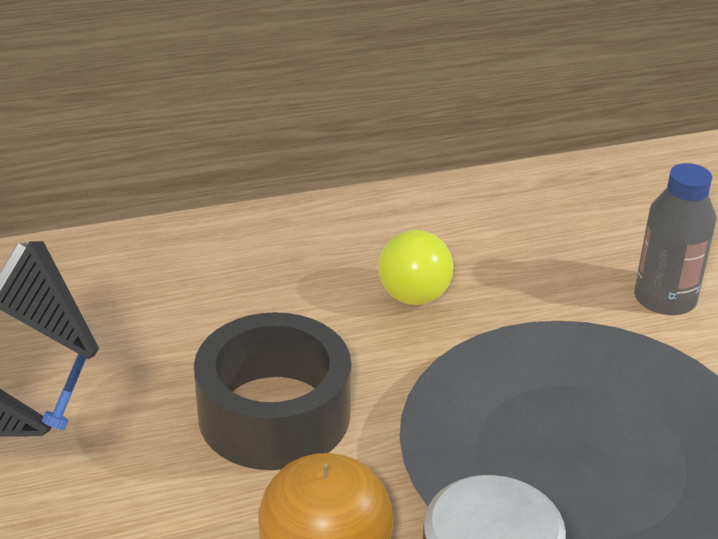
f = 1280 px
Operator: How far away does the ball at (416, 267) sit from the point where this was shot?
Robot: 94.2 cm
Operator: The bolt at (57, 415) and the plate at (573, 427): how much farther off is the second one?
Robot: 25.4 cm
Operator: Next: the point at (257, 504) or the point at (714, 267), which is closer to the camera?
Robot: The point at (257, 504)
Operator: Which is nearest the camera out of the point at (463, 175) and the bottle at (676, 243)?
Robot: The bottle at (676, 243)
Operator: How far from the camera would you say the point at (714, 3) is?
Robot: 286.7 cm
